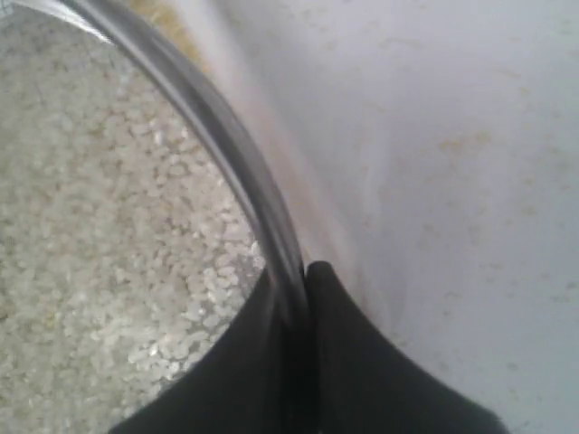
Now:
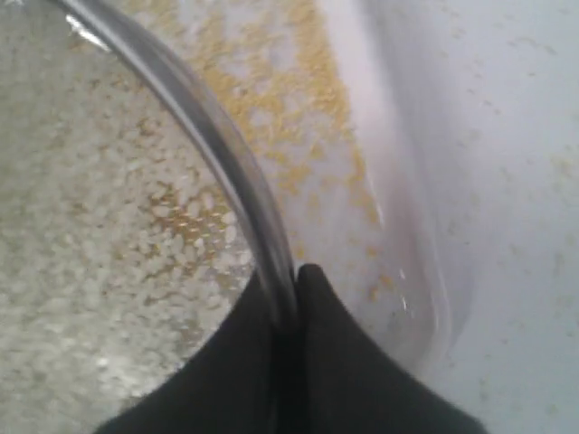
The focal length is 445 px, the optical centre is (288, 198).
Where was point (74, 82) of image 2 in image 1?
out of view
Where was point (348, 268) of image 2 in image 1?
hidden
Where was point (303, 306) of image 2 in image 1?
on the gripper
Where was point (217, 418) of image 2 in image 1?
on the gripper
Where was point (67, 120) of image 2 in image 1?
out of view
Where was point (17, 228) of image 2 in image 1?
out of view
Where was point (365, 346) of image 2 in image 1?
on the gripper
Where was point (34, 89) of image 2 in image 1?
out of view
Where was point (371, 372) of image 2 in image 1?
on the gripper
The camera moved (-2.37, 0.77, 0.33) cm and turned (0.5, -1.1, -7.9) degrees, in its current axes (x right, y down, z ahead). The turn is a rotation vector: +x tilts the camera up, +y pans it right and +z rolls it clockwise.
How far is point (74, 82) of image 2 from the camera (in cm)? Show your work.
Same point in image 1: out of view, so can't triangulate
Depth by eye ≈ 13.5 cm
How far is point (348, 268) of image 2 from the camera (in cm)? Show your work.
Same point in image 1: hidden, so can't triangulate
Depth by eye ≈ 17.6 cm
